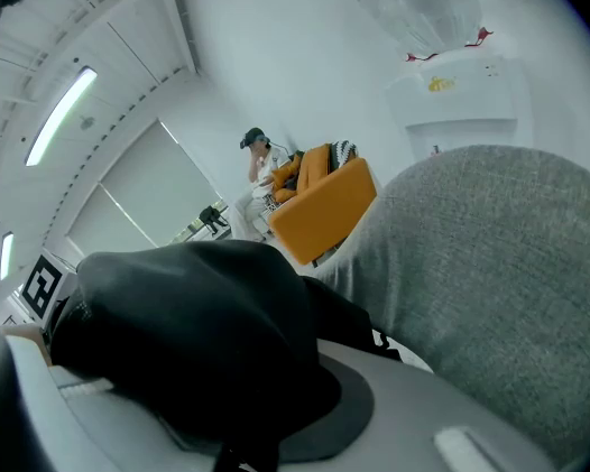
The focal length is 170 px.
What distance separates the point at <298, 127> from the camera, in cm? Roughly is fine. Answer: Maybe 130 centimetres.
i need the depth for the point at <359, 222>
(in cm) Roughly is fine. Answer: About 21 centimetres from the camera.
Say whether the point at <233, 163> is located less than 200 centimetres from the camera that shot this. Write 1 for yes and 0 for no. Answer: 0
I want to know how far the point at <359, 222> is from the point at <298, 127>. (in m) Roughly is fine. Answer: I'd say 1.40 metres.
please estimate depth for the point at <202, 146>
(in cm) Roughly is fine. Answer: I'd estimate 244 centimetres.
